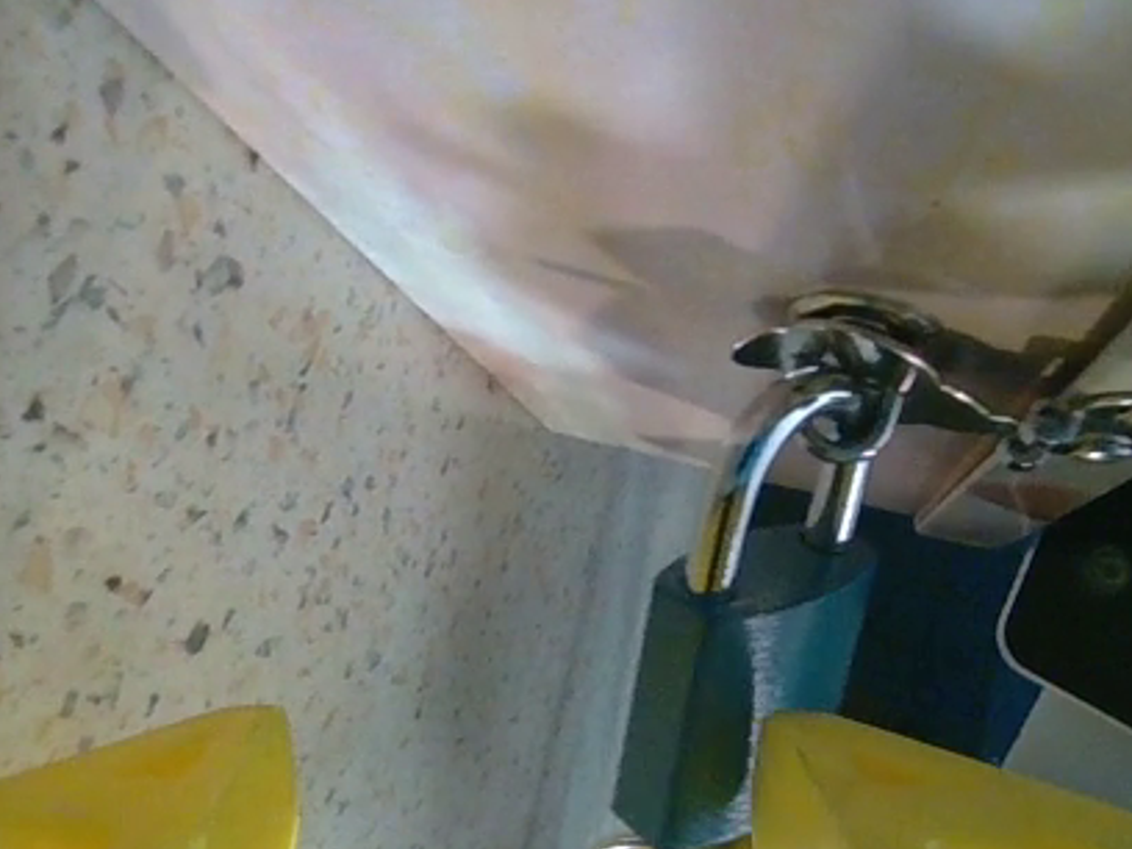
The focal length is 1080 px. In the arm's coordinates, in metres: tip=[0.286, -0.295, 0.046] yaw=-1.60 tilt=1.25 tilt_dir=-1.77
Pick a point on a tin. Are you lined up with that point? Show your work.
Tin: at (731, 12)
Going straight down, the gripper lands at: (170, 654)
Offset right in the picture ≈ 0.005 m
Offset up in the picture ≈ 0.064 m
Picture right, in the arm's axes = (cos(yaw), sin(yaw)) = (cos(-1.60), sin(-1.60)) = (-0.029, -1.000)
Picture up, in the arm's axes = (-sin(yaw), cos(yaw)) = (1.000, -0.029)
Move = offset right * picture right + offset up * picture up = 0.005 * (-0.029, -1.000) + 0.064 * (1.000, -0.029) = (0.064, -0.007) m
New position = tip + move = (0.286, -0.295) + (0.064, -0.007) = (0.350, -0.302) m
Length of the move = sqrt(0.064^2 + (-0.007)^2) = 0.064 m
Lined up (within 0.02 m)? 0.064 >= 0.02, so no
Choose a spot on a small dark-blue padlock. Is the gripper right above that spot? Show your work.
Small dark-blue padlock: at (744, 661)
Going straight down, the gripper lands at: (170, 654)
Offset right in the picture ≈ 0.012 m
Offset up in the picture ≈ 0.007 m
Picture right, in the arm's axes = (cos(yaw), sin(yaw)) = (cos(-1.60), sin(-1.60)) = (-0.029, -1.000)
Picture up, in the arm's axes = (-sin(yaw), cos(yaw)) = (1.000, -0.029)
Move = offset right * picture right + offset up * picture up = 0.012 * (-0.029, -1.000) + 0.007 * (1.000, -0.029) = (0.007, -0.012) m
New position = tip + move = (0.286, -0.295) + (0.007, -0.012) = (0.293, -0.307) m
Length of the move = sqrt(0.007^2 + (-0.012)^2) = 0.014 m
Lined up (within 0.02 m)? 0.014 < 0.02, so yes
